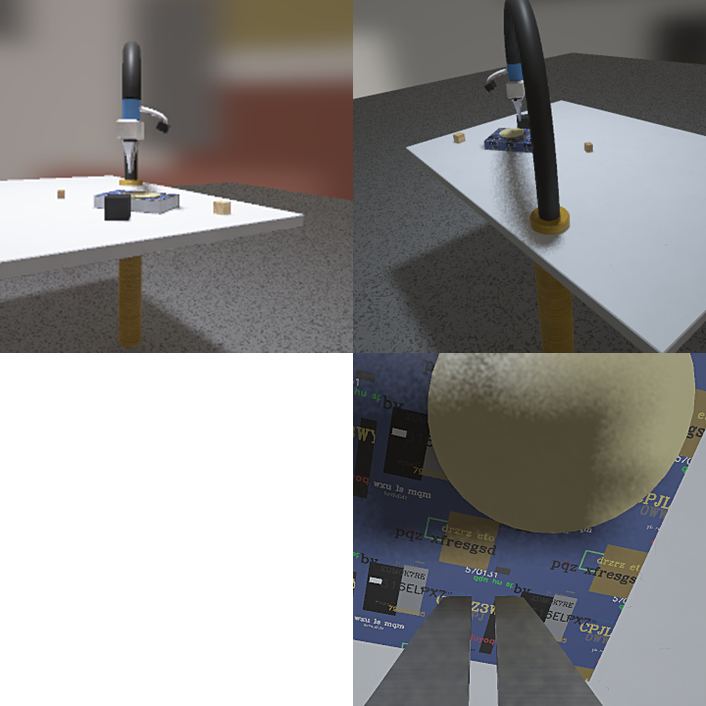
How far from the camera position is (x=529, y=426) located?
6.38 inches

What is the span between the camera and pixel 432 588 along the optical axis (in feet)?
0.636

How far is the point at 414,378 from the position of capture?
155 millimetres

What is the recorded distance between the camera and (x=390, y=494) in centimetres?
17.3

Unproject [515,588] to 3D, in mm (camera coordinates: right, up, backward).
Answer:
(-6, -25, -197)

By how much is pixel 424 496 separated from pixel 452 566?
3.2 centimetres

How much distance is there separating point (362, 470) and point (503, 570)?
0.068 meters

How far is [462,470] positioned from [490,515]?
0.021 meters

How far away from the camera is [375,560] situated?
0.185 meters

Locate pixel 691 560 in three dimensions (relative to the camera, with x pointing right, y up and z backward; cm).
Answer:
(7.8, -1.5, -23.8)

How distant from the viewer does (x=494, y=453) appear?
165 mm

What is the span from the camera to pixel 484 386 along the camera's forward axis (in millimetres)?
155

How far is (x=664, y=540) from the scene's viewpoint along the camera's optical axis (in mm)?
232

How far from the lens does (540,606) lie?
20.3 cm

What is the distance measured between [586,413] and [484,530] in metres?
0.058

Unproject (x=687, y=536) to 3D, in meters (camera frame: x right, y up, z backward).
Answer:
(0.074, -0.003, -0.232)
